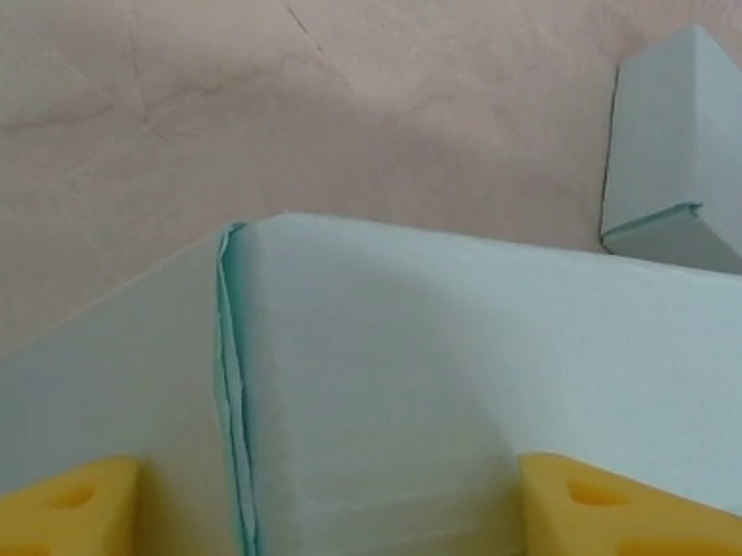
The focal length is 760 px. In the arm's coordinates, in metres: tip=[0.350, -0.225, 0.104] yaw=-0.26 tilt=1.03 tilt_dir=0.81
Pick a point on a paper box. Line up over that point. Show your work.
Paper box: pixel (329, 387)
Spot straight below the gripper: (327, 501)
Error right in the picture: about -0.011 m
Error up in the picture: about 0.011 m
Picture right, in the arm's axes = (cos(yaw), sin(yaw)) = (cos(-0.26), sin(-0.26)) = (0.966, -0.257)
Picture up, in the arm's axes = (-sin(yaw), cos(yaw)) = (0.257, 0.966)
Move = error right * picture right + error up * picture up = -0.011 * (0.966, -0.257) + 0.011 * (0.257, 0.966) = (-0.008, 0.013) m
Goal = tip + move = (0.350, -0.225) + (-0.008, 0.013) = (0.342, -0.212) m
Distance to move = sqrt((-0.008)^2 + 0.013^2) = 0.015 m
Lined up before the move (within 0.02 m)? 0.015 < 0.02, so yes
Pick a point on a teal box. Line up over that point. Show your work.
Teal box: pixel (715, 188)
Spot straight below the gripper: (327, 501)
Error right in the picture: about 0.221 m
Error up in the picture: about 0.117 m
Picture right, in the arm's axes = (cos(yaw), sin(yaw)) = (cos(-0.26), sin(-0.26)) = (0.966, -0.257)
Picture up, in the arm's axes = (-sin(yaw), cos(yaw)) = (0.257, 0.966)
Move = error right * picture right + error up * picture up = 0.221 * (0.966, -0.257) + 0.117 * (0.257, 0.966) = (0.244, 0.056) m
Goal = tip + move = (0.350, -0.225) + (0.244, 0.056) = (0.594, -0.169) m
Distance to move = sqrt(0.244^2 + 0.056^2) = 0.250 m
Lined up before the move (within 0.02 m)? 0.250 >= 0.02, so no
